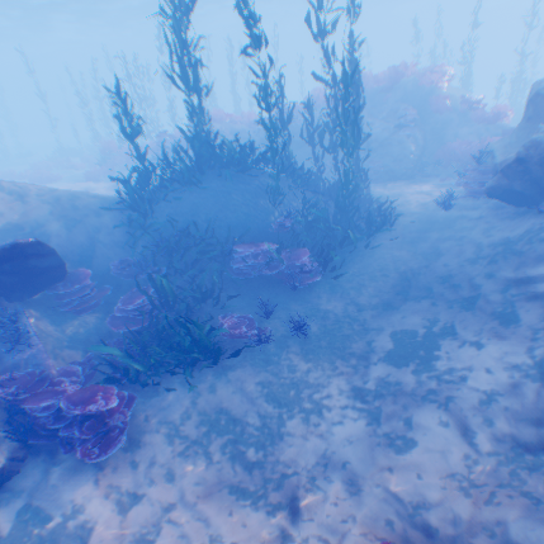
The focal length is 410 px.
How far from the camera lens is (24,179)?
30571 millimetres

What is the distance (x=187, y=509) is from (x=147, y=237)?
25.1 feet

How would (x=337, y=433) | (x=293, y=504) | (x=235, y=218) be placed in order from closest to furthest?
(x=293, y=504)
(x=337, y=433)
(x=235, y=218)

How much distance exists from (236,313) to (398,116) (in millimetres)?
14970

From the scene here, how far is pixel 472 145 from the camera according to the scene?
1772 centimetres

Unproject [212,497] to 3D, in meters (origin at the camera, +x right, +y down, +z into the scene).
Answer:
(-1.03, 3.95, 6.71)

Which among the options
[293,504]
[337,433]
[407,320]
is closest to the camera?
[293,504]

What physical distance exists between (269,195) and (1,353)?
7923 mm

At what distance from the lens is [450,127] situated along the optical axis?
19.3 metres

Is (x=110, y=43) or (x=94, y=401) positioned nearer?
(x=94, y=401)

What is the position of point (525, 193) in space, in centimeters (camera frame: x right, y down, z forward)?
(668, -201, 1055)

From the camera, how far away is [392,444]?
257 inches

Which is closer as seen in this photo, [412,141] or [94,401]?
[94,401]

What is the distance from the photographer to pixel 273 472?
269 inches

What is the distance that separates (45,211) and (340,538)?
459 inches

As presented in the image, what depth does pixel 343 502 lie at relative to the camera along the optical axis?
593 cm

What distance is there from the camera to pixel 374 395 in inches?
293

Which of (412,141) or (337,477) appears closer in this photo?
(337,477)

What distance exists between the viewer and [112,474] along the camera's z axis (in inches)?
284

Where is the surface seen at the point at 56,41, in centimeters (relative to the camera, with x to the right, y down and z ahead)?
(-3141, -3328, 6751)

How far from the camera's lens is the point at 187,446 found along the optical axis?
24.7 ft

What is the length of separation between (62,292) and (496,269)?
33.4 feet

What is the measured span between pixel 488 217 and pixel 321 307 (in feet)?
18.7
